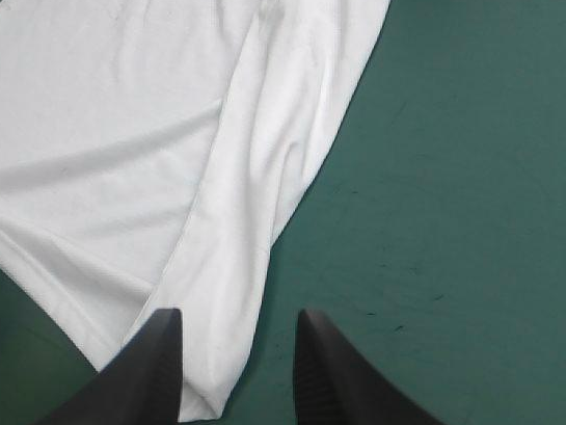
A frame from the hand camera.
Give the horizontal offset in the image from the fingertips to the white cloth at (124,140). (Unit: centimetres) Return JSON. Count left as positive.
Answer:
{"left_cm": 9.4}
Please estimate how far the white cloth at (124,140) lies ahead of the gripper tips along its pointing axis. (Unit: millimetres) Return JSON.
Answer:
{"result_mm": 322}
